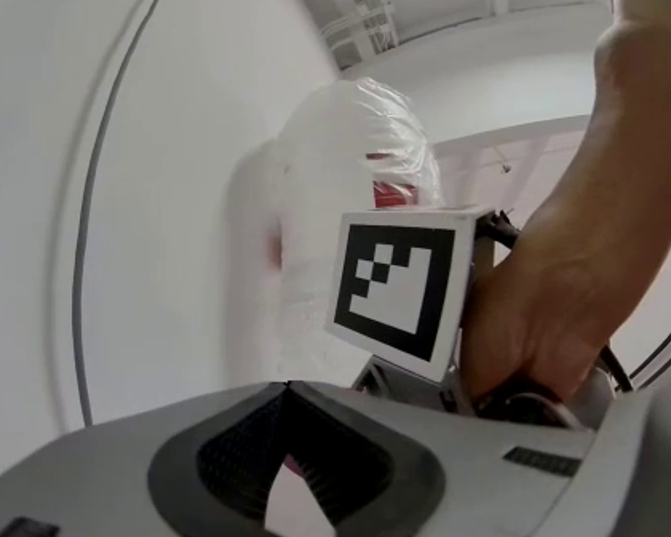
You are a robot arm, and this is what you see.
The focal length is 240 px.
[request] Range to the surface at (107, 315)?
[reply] Roughly 126 mm.
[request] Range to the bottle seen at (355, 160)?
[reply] Roughly 283 mm.
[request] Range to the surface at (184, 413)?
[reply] Roughly 62 mm.
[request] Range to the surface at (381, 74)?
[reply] Roughly 1952 mm.
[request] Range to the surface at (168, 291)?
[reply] Roughly 185 mm.
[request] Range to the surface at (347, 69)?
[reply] Roughly 2089 mm.
